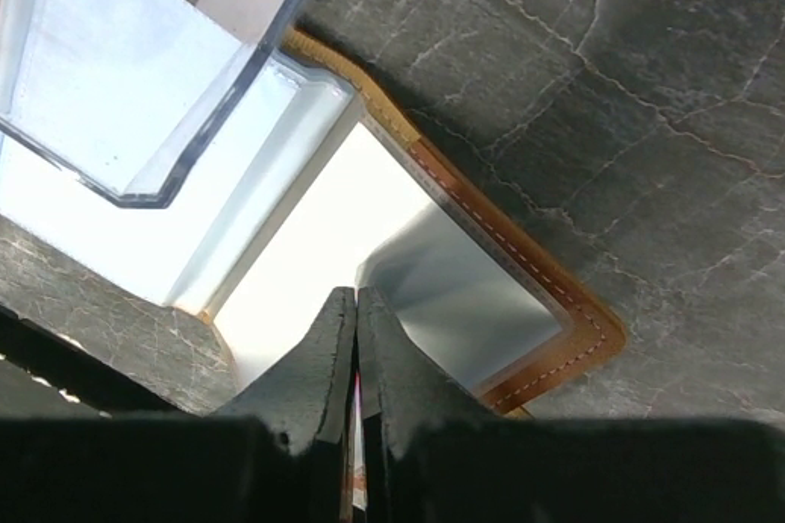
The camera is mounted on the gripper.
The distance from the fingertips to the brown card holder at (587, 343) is 2.0 in.
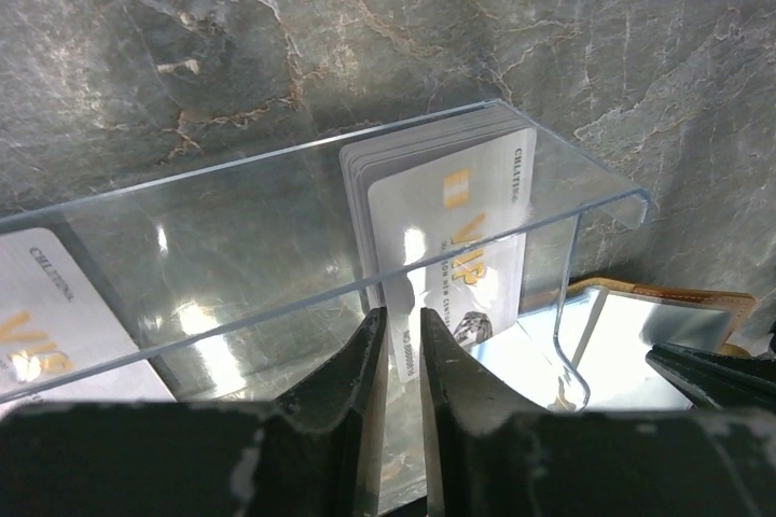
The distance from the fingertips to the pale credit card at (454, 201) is 1.7 in.
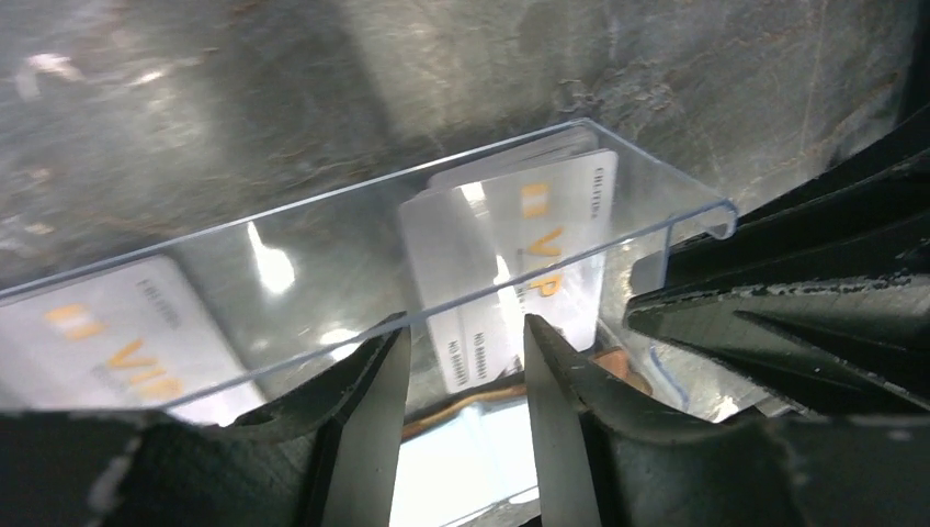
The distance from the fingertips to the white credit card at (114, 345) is 4.3 in.
